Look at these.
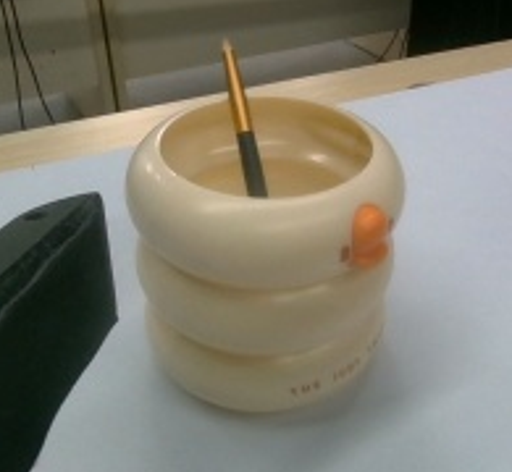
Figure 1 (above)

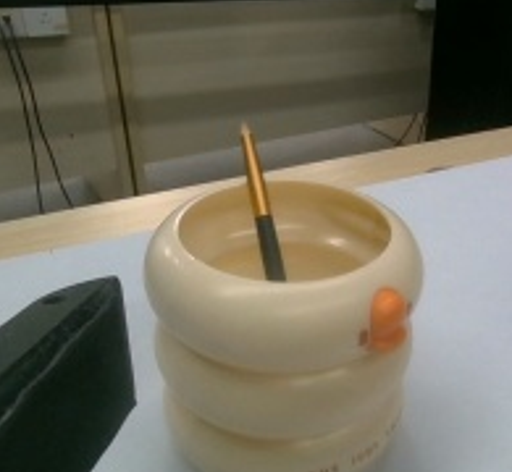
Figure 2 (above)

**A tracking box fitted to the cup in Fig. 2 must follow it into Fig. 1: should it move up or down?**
Up.

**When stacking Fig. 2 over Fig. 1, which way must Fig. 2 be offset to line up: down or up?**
Up.

